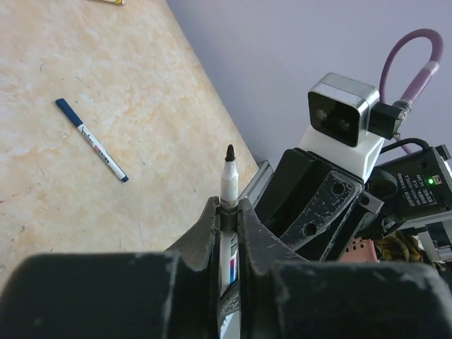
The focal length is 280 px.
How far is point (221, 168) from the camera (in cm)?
63.3
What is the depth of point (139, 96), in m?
0.500
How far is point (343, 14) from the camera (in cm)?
60.3
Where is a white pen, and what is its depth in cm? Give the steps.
Pixel: (61, 104)
Endpoints: (58, 99), (126, 181)
Apparent span = sqrt((126 - 58)^2 + (181 - 99)^2) = 107 px
Physical span ≈ 14.0 cm
Depth = focal length * physical span / apparent span = 280 * 14.0 / 107 = 36.6 cm
